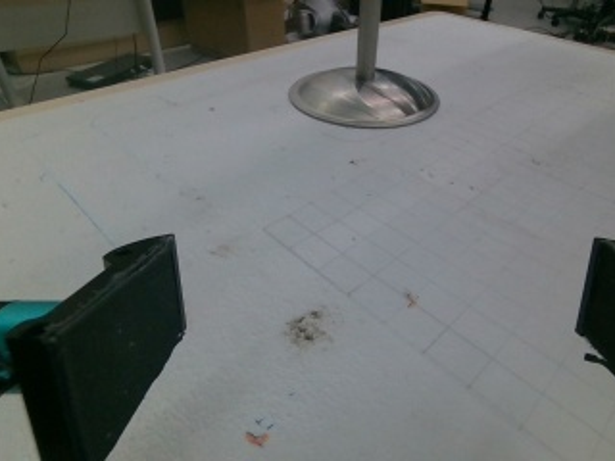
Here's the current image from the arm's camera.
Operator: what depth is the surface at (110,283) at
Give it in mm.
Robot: 73 mm.
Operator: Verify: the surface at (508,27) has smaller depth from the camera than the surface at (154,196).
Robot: No.
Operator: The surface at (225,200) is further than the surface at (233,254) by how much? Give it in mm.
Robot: 40 mm.
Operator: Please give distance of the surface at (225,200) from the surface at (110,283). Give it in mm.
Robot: 211 mm.
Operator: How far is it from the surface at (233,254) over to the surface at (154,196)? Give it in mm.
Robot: 82 mm.
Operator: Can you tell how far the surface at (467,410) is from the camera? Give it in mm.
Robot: 166 mm.
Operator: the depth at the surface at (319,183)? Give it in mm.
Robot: 297 mm.
